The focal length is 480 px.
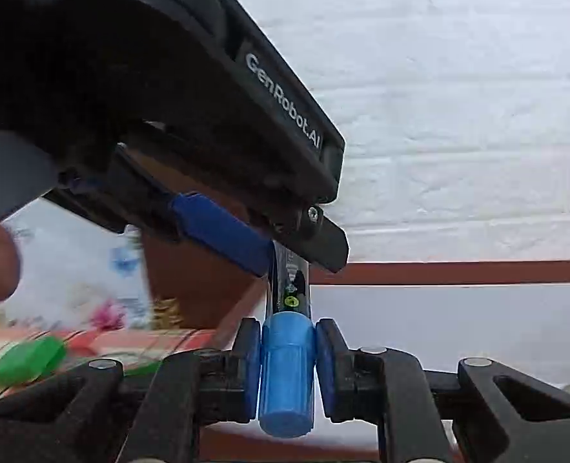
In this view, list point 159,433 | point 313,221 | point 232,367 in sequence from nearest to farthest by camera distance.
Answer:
point 159,433, point 232,367, point 313,221

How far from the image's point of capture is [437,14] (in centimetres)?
43.9

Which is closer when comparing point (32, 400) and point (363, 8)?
point (32, 400)

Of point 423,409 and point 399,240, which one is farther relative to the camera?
point 399,240

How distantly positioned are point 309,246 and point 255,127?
0.06m

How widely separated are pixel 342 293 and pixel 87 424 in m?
0.29

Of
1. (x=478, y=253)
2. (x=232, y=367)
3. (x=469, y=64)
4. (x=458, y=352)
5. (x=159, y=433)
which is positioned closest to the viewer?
(x=159, y=433)

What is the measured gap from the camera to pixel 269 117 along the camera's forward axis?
0.10m

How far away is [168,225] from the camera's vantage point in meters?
0.18

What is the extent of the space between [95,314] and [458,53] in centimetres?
51.0

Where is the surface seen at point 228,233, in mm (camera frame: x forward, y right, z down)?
(190, -22, 1)

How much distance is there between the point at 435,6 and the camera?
0.44 meters

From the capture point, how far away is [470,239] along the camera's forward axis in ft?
1.60

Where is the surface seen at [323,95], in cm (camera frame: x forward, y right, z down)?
(47.6, 3.9, -13.8)

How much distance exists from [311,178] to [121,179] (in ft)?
0.23

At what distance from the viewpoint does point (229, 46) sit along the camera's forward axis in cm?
9.2

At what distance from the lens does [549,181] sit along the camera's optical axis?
0.46 meters

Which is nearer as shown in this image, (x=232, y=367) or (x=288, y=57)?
(x=232, y=367)

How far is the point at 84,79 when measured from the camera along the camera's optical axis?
3.74 inches

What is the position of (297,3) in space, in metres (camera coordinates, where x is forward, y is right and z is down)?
(0.459, 0.013, -0.236)

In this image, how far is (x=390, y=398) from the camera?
7.8 cm

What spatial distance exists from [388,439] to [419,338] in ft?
0.94
